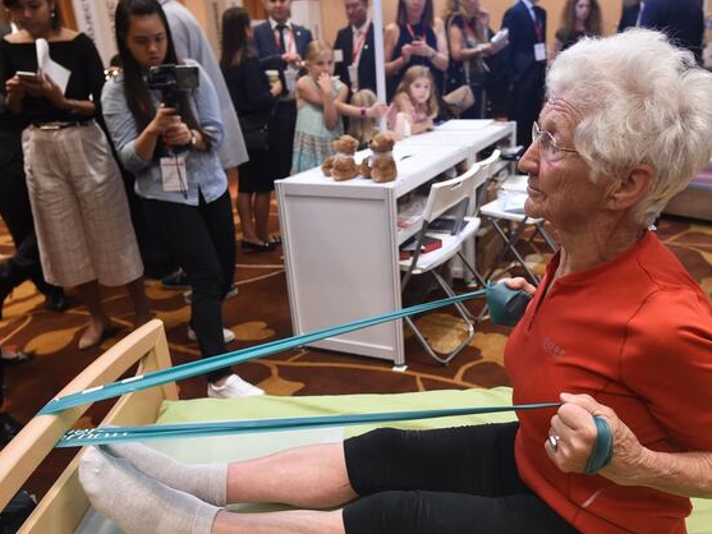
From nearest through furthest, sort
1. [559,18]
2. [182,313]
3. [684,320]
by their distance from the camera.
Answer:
[684,320], [182,313], [559,18]

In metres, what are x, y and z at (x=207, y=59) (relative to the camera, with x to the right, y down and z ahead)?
(-0.74, -1.04, 3.11)

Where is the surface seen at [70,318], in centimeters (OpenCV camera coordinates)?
(-165, 30, 364)

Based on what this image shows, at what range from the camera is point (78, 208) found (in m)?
2.92

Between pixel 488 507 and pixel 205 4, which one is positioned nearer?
pixel 488 507

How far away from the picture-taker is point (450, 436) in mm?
1376

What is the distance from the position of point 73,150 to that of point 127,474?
1.91 m

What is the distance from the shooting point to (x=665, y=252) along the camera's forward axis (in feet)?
3.44

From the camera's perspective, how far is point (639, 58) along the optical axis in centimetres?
97

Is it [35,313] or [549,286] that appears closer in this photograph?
[549,286]

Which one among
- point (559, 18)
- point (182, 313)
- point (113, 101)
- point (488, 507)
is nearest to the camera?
point (488, 507)

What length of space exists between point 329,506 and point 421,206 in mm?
2048

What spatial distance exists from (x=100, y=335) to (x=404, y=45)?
2609mm

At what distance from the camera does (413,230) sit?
2892mm

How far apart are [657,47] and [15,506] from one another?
1579mm

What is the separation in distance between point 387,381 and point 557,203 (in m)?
1.84

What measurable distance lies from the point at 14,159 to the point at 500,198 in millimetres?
2608

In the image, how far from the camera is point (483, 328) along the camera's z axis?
3238 millimetres

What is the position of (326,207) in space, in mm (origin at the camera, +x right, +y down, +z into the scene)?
(-129, -269, 2758)

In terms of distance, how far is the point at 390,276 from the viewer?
274 centimetres

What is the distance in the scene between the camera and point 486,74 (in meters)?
5.08

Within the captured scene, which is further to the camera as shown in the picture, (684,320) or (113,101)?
(113,101)

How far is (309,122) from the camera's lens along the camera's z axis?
3697mm
